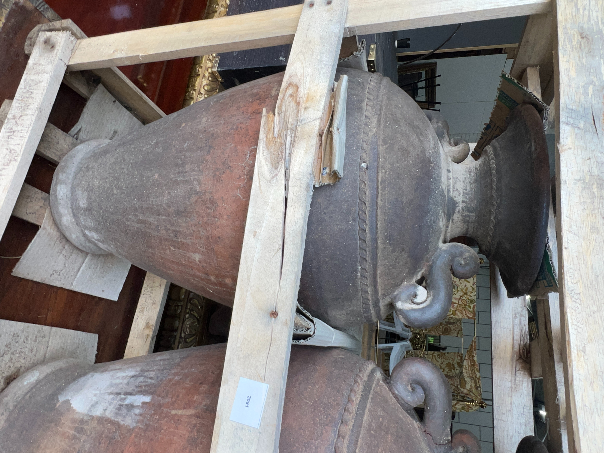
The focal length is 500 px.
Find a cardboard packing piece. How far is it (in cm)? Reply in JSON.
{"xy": [505, 107], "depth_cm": 95.8}
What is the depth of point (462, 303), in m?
1.750
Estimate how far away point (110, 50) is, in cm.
96.2
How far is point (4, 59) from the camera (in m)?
1.011
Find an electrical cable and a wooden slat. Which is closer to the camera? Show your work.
Electrical cable: pixel (434, 50), depth ≈ 192.3 cm
Wooden slat: pixel (105, 78), depth ≈ 110.7 cm
Comparison: 110.7 < 192.3
Closer: wooden slat
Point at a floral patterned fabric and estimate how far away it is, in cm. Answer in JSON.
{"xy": [456, 361], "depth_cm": 191.8}
